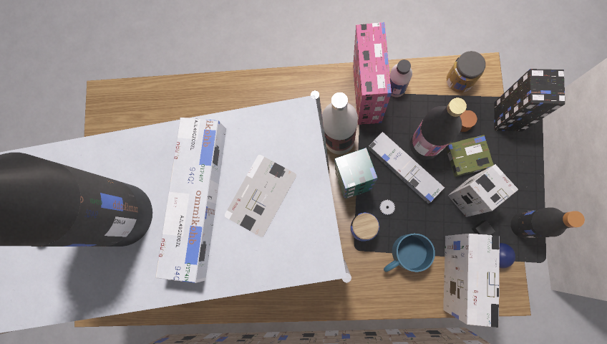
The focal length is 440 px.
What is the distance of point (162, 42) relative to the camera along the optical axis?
73.52 inches

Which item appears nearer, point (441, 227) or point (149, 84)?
point (441, 227)

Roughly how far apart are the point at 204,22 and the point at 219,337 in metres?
1.276

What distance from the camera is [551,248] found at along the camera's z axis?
5.103 feet

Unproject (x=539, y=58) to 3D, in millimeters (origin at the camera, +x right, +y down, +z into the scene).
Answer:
(931, -448, 1721)

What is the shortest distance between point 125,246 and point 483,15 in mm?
1722

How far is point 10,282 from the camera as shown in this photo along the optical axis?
20.88 inches

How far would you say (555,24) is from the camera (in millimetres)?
1738

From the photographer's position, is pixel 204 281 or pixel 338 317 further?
pixel 338 317

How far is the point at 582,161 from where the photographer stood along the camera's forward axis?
1.334 m

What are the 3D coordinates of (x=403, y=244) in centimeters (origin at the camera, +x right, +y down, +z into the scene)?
(23.8, 17.1, 103.7)

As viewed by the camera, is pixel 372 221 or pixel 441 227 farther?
pixel 441 227

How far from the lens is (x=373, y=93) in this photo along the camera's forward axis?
88.4cm

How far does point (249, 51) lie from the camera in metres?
1.828

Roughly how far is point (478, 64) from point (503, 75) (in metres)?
0.833

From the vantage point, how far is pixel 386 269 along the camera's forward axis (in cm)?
97.4

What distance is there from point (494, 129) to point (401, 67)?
29.5cm
